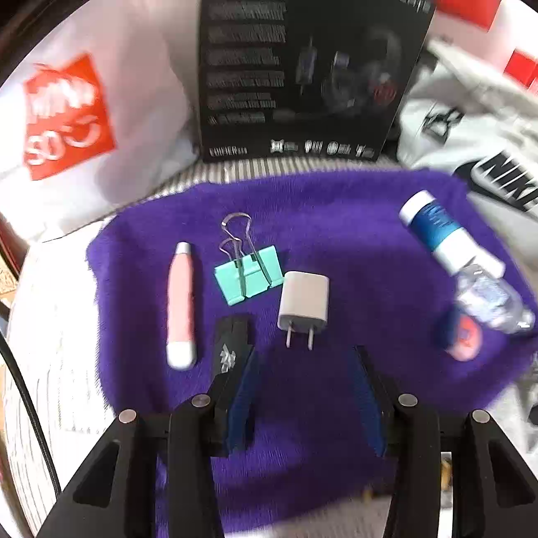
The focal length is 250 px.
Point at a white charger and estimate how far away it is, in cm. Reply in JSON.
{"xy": [304, 297], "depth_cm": 14.2}
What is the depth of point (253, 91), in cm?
17.7
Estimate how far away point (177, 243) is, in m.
0.167
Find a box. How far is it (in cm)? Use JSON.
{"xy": [295, 77], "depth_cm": 17.1}
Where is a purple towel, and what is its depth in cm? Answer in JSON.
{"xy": [334, 224], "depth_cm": 20.7}
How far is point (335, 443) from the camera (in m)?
0.126
